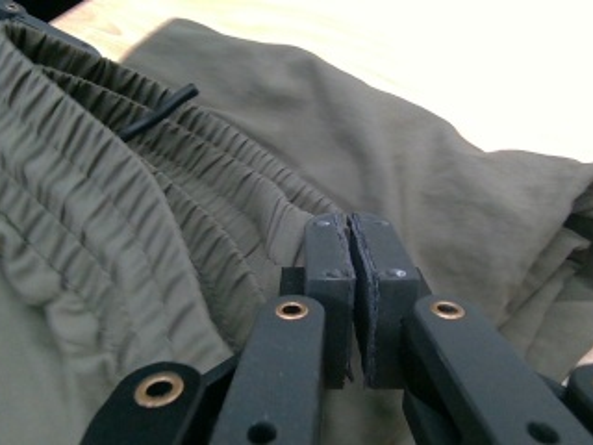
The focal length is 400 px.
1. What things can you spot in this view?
I can see a dark two-jawed gripper, a grayish-green garment with a gathered waistband, a thin dark cord-like piece, part of another dark object in the top left corner, and a pale surface.
2. Work out how far the spot at pixel (264, 112) is from the camera's viewpoint. A rough figure will do.
~21 cm.
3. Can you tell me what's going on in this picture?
A dark robotic gripper with its jaws close together is positioned over a grayish-green garment with a gathered elastic waistband, lying on a light surface.
4. So how far is the spot at pixel (369, 69) from the gathered waistband @ (104, 214)? A rough figure will do.
~18 cm.
5. The gathered waistband @ (104, 214) is how far from the camera? A rough figure will do.
~14 cm.
6. The spot at pixel (369, 69) — depth? A rough figure will do.
~25 cm.
